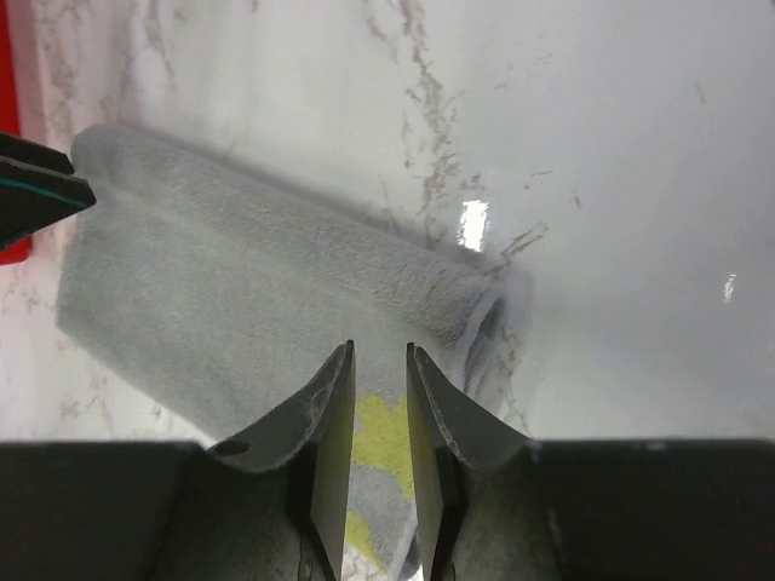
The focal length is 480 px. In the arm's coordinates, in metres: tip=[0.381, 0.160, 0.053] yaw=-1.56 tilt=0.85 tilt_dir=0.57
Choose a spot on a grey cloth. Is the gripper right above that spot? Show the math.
Grey cloth: pixel (213, 287)
Going straight down, the gripper lands at: (424, 334)
Gap right in the picture ≈ -0.114 m
Gap up in the picture ≈ 0.008 m
Picture right, in the arm's axes = (cos(yaw), sin(yaw)) = (cos(-1.56), sin(-1.56)) = (0.011, -1.000)
Picture up, in the arm's axes = (-sin(yaw), cos(yaw)) = (1.000, 0.011)
Move = gap right * picture right + gap up * picture up = -0.114 * (0.011, -1.000) + 0.008 * (1.000, 0.011) = (0.007, 0.114) m
Goal = tip + move = (0.381, 0.160) + (0.007, 0.114) = (0.388, 0.274) m
Distance to move = sqrt(0.007^2 + 0.114^2) = 0.114 m
Lined up (within 0.02 m)? 0.114 >= 0.02, so no
